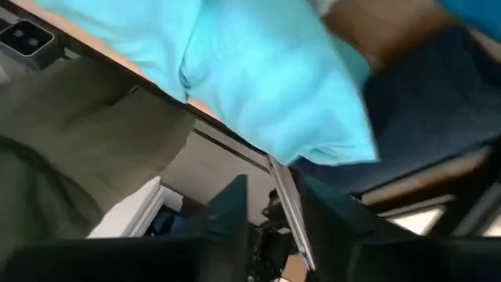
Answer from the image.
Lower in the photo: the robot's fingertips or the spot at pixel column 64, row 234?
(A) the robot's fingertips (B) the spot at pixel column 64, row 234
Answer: B
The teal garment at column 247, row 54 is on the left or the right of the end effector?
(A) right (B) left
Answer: B
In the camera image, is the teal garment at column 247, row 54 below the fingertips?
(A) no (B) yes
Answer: A
